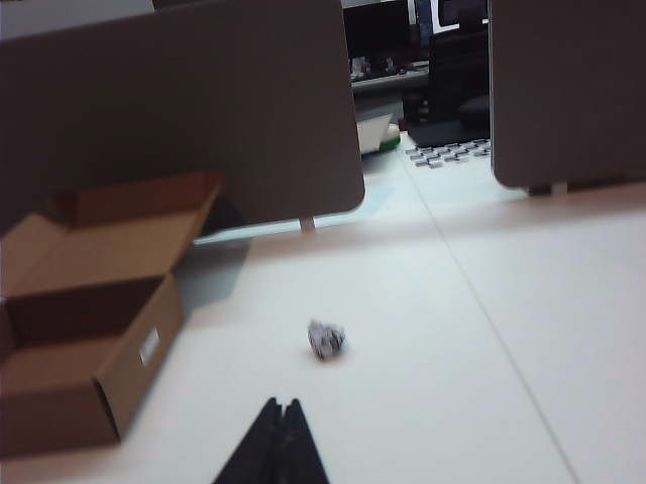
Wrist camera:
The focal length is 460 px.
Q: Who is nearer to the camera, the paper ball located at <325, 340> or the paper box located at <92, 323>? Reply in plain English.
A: When the paper ball located at <325, 340> and the paper box located at <92, 323> are compared by distance to the camera, the closer is the paper ball.
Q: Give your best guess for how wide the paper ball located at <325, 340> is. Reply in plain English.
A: The span of the paper ball located at <325, 340> from edge to edge is 0.036 m.
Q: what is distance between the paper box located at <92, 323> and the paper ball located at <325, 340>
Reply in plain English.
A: The paper box located at <92, 323> and the paper ball located at <325, 340> sit about 0.296 m from each other.
